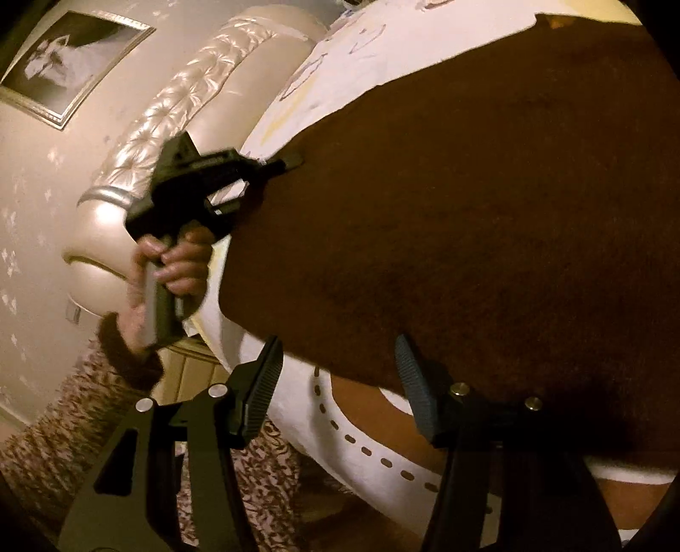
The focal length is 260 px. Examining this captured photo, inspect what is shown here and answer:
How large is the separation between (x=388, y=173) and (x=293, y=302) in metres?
0.100

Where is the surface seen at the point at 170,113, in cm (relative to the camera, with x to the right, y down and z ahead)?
(-71.0, -67.1, 76.7)

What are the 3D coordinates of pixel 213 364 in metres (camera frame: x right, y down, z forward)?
(-0.454, 0.328, 0.823)

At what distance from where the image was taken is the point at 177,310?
0.174 metres

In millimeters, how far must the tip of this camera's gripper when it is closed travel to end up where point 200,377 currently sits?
893

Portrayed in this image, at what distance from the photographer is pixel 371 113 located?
0.623 ft

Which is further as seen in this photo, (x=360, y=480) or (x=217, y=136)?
(x=217, y=136)

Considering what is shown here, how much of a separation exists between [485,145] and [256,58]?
4.504ft

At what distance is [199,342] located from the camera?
0.833 metres

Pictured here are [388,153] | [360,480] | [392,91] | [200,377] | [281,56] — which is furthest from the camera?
[281,56]

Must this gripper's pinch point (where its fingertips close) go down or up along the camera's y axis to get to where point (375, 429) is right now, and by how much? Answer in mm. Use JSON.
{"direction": "down", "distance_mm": 30}

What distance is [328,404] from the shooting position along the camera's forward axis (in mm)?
121

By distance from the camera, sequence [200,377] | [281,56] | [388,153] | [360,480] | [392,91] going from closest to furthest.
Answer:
[360,480] < [388,153] < [392,91] < [200,377] < [281,56]

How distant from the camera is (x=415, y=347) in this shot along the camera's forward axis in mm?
96

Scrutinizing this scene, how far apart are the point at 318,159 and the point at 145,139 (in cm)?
101.8

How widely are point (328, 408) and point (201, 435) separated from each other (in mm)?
79

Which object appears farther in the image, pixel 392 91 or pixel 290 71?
pixel 290 71

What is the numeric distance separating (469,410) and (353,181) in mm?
150

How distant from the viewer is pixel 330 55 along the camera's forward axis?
608 millimetres

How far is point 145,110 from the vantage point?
730 mm

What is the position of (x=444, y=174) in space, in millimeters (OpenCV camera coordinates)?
(54, -51, 120)

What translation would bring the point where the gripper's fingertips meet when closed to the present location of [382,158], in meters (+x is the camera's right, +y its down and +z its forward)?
(0.027, -0.111, 0.028)

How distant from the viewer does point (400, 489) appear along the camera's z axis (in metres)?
0.074

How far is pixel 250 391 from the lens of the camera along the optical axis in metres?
0.076

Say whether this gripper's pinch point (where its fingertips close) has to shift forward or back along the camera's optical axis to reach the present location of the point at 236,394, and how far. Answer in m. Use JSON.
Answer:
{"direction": "back", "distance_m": 0.054}

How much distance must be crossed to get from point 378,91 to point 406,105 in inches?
2.51

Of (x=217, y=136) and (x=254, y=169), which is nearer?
(x=254, y=169)
